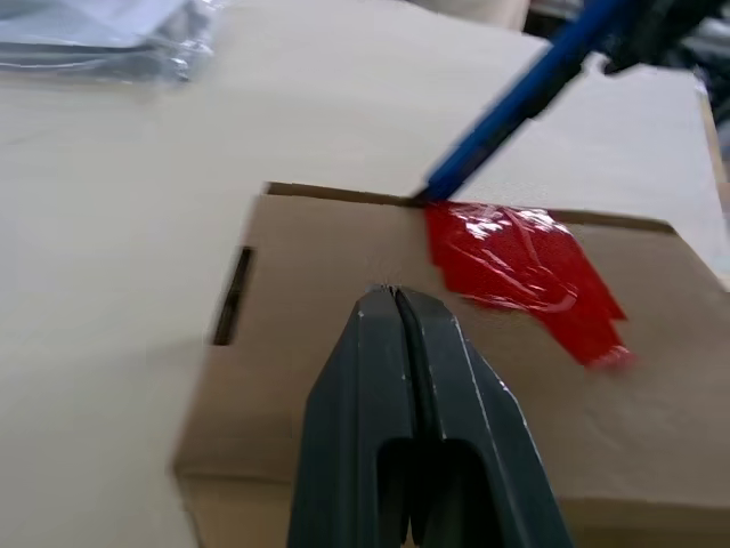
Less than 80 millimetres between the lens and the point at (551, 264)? no
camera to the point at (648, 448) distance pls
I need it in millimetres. approximately 97 millimetres
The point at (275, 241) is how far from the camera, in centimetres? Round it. approximately 13 centimetres
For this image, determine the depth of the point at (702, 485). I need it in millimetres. approximately 91 millimetres
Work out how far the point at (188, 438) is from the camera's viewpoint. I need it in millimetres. approximately 81 millimetres
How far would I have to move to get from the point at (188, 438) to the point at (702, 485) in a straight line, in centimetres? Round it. approximately 10 centimetres
